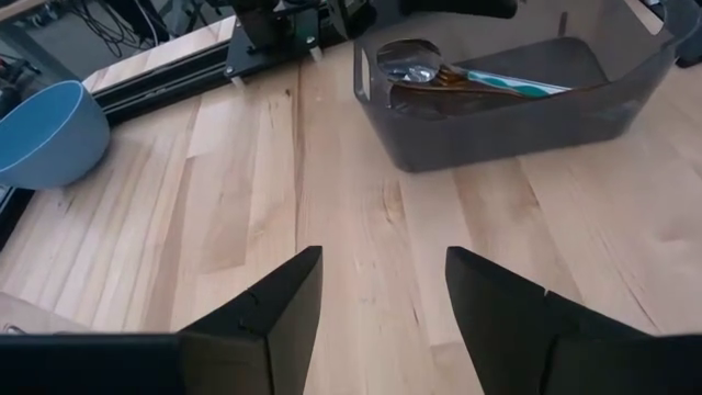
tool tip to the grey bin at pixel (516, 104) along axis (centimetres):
13.9
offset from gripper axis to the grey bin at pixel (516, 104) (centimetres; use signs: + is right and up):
(9.4, 3.6)
